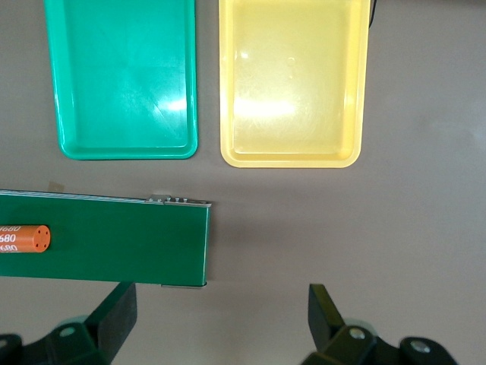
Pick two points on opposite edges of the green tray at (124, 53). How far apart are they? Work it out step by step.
True span ~ 25.0 cm
Edges: (53, 80), (195, 78)
Span in the image = sqrt((195 - 53)**2 + (80 - 78)**2) = 142 px
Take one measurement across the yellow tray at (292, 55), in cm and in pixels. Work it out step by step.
True span ~ 26.5 cm
Edges: (220, 84), (364, 84)
Span in the image = 364 - 220 = 144 px
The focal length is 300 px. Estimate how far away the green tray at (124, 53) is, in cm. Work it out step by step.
Depth = focal length * true span / span in the image = 300 * 25.0 / 142 = 52.8 cm
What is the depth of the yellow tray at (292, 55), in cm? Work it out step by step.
Depth = focal length * true span / span in the image = 300 * 26.5 / 144 = 55.2 cm
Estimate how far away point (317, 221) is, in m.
0.596
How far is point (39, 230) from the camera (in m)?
0.489
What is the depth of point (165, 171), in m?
0.569
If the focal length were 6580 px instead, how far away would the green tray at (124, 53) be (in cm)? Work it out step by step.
Depth = focal length * true span / span in the image = 6580 * 25.0 / 142 = 1158.5 cm
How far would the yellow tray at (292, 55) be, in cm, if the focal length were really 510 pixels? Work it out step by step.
Depth = focal length * true span / span in the image = 510 * 26.5 / 144 = 93.9 cm
